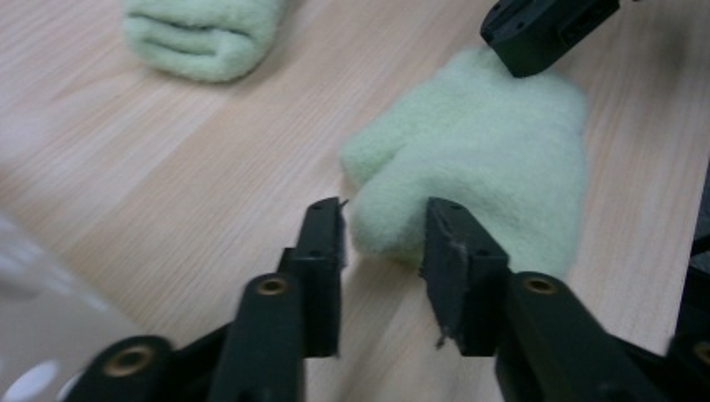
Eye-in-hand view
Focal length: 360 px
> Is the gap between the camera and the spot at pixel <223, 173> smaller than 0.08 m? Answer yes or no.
No.
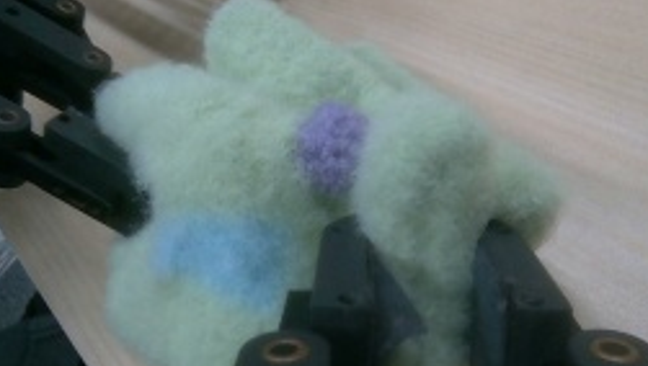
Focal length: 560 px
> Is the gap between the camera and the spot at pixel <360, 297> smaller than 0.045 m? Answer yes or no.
No.
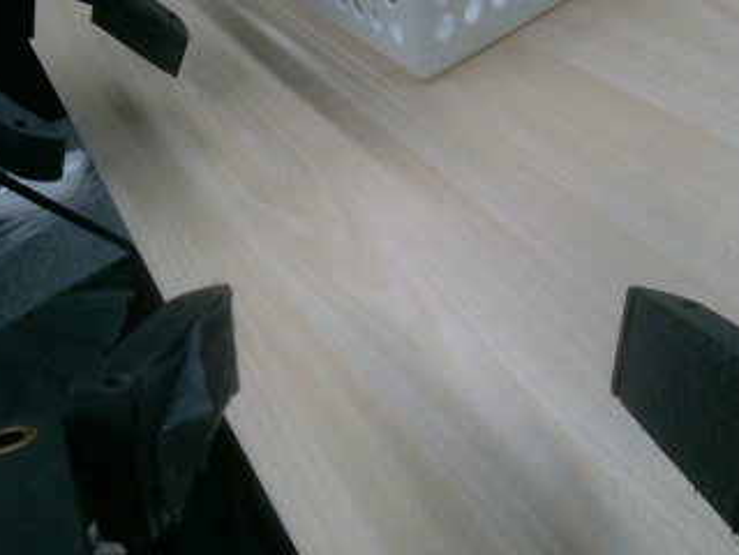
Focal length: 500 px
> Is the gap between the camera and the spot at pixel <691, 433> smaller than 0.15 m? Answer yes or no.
Yes.
